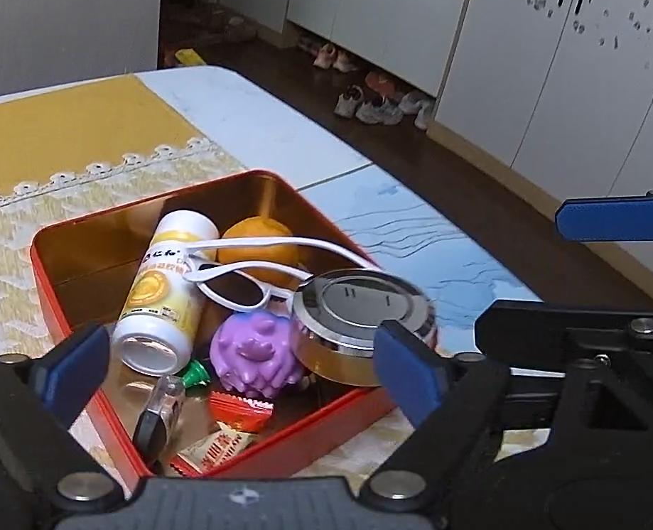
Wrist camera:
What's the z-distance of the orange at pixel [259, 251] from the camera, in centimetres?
32.7
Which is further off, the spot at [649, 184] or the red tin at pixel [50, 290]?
spot at [649, 184]
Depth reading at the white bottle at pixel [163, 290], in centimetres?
28.7
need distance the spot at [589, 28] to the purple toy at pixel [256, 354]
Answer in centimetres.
180.1
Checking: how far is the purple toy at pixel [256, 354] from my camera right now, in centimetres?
27.2
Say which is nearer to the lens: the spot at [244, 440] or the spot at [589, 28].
spot at [244, 440]
